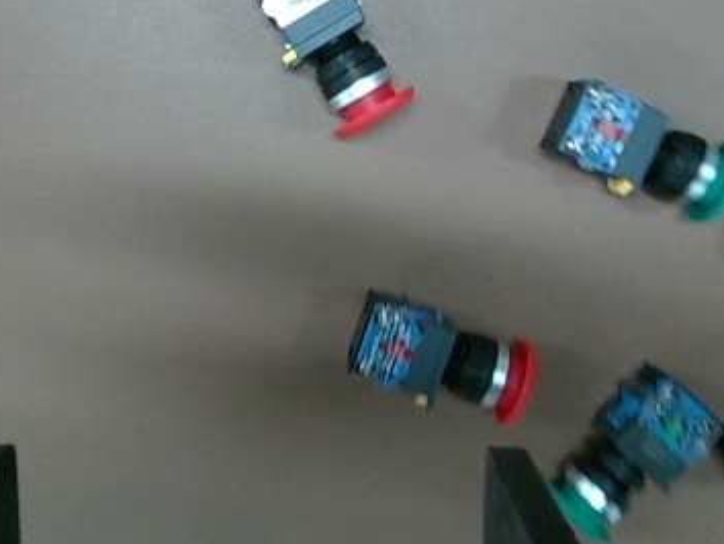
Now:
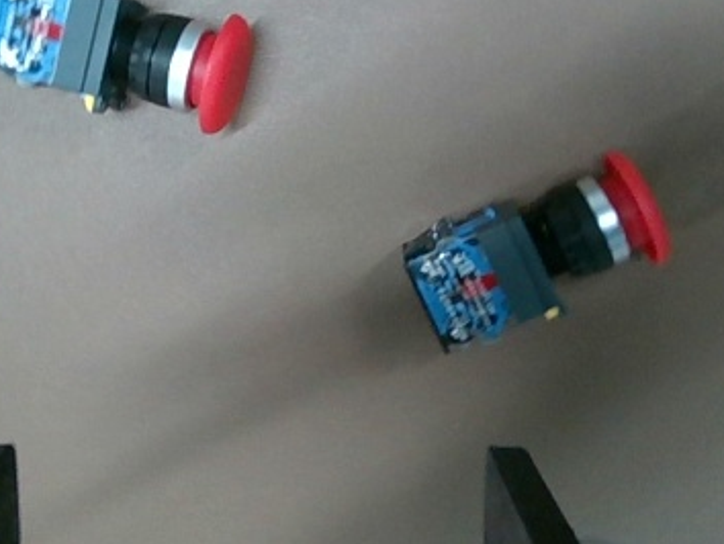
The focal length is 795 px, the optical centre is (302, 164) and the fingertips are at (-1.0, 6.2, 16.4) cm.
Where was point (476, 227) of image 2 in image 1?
[426, 319]
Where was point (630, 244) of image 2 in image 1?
[498, 401]
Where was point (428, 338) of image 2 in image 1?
[334, 354]
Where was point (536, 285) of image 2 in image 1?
[430, 379]
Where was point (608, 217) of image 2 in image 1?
[500, 376]
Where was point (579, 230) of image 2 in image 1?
[480, 369]
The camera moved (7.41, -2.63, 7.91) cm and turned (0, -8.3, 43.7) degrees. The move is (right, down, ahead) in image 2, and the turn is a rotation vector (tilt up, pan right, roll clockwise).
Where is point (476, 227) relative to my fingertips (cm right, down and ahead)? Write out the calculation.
Match in image 1: (426, 319)
Lens distortion: small
Corrected for the turn = (426, 319) rotated by (0, 8.3, -43.7) degrees = (614, 148)
Parallax in x = 614 - 476 = 138 px
Pixels from centre = 614 - 302 = 312 px
Depth = (focal length · move right - pixels from centre · move ahead) / parallax = (795 · 7.41 - 312 · 7.91) / 138 = (5890.95 - 2467.92) / 138 = 3423.03 / 138 = 24.8 cm
Right of the camera = (x - centre x) · depth / focal length = (476 - 302) · 24.8 / 795 = 5.4 cm
Down from the camera = (y - centre y) · depth / focal length = (227 - 164) · 24.8 / 795 = 2.0 cm
From the fingertips = (right, down, depth) - fingertips = (5.4, 2.0, 24.8) - (-1.0, 6.2, 16.4) = (6.4, -4.2, 8.4) cm
Is that point where the fingertips would close? no
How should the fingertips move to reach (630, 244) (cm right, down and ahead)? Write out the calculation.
Match in image 1: (498, 401)
Lens distortion: small
Corrected for the turn = (498, 401) rotated by (0, 8.3, -43.7) degrees = (734, 158)
Parallax in x = 734 - 630 = 104 px
Pixels from centre = 734 - 302 = 432 px
Depth = (focal length · move right - pixels from centre · move ahead) / parallax = (795 · 7.41 - 432 · 7.91) / 104 = (5890.95 - 3417.12) / 104 = 2473.83 / 104 = 23.8 cm
Right of the camera = (x - centre x) · depth / focal length = (630 - 302) · 23.8 / 795 = 9.8 cm
Down from the camera = (y - centre y) · depth / focal length = (244 - 164) · 23.8 / 795 = 2.4 cm
From the fingertips = (right, down, depth) - fingertips = (9.8, 2.4, 23.8) - (-1.0, 6.2, 16.4) = (10.8, -3.8, 7.4) cm
Is that point where the fingertips would close? no
